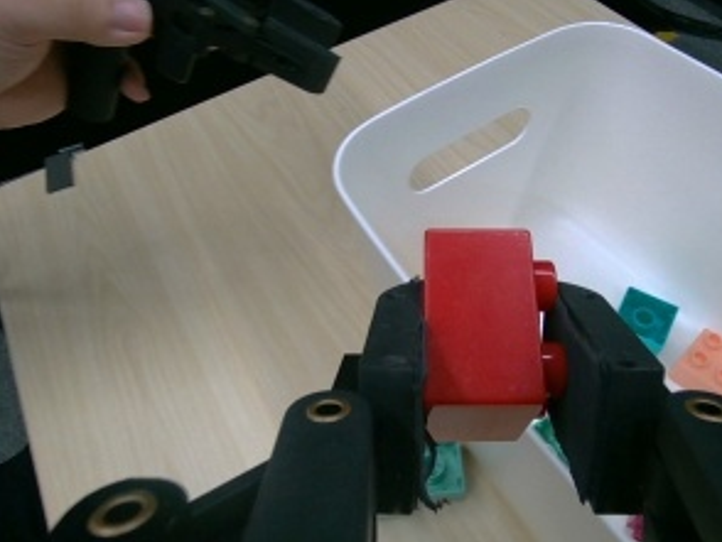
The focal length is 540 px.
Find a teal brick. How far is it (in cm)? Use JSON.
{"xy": [649, 317], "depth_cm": 32.4}
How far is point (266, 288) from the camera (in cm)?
37.6
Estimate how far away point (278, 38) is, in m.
0.26
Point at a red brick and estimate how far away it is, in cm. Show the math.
Location: (480, 332)
Endpoints: (493, 229), (493, 440)
Size in pixels = 440 − 229 = 211 px
Real size ≈ 3.9 cm
Depth = focal length × real size ÷ size in pixels = 540 × 3.9 ÷ 211 = 10.0 cm
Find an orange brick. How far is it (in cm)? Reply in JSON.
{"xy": [710, 359], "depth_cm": 30.2}
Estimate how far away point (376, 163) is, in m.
0.26
